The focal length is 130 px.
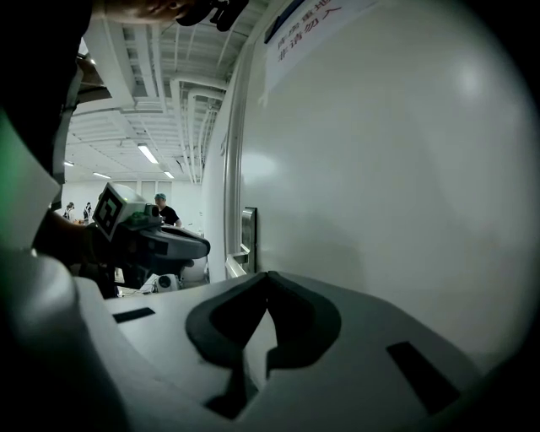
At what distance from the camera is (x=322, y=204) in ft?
0.461

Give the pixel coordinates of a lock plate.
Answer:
(248, 239)

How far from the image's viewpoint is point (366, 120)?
0.086m

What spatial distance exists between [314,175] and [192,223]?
5994 mm

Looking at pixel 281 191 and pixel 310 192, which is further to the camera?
pixel 281 191

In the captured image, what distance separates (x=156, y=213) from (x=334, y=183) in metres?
0.290

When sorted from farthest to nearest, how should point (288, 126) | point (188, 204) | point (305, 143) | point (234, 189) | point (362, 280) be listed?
point (188, 204) > point (234, 189) > point (288, 126) > point (305, 143) > point (362, 280)

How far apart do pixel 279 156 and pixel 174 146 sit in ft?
12.126

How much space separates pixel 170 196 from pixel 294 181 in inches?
256.81

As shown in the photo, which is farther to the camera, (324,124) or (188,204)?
(188,204)

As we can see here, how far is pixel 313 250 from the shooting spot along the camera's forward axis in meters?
0.153

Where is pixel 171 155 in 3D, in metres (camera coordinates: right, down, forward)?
(-2.812, -1.635, 2.888)

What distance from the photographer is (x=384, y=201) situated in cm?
8.4

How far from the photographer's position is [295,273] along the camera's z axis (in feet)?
0.589

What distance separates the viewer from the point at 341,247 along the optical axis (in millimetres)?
119

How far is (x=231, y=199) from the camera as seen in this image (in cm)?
43.7

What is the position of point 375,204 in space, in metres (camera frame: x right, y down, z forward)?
(0.089, -0.007, 0.091)

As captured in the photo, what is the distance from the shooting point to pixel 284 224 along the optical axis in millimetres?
205
